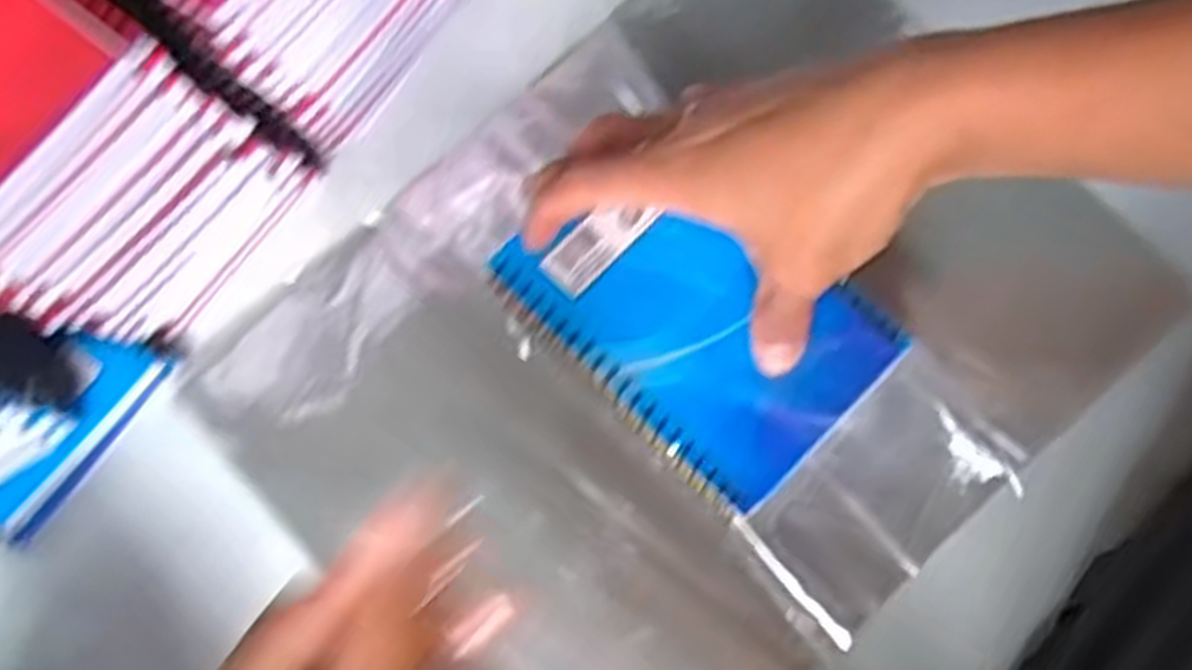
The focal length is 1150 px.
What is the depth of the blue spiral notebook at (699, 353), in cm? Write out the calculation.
Opposite edges: (510, 237), (775, 491)
Real size ~ 13.0 cm
Apparent size = sqrt((775 - 510)**2 + (491 - 237)**2) = 367 px
Distance = focal length * real size / apparent size = 1150 * 13.0 / 367 = 40.7 cm
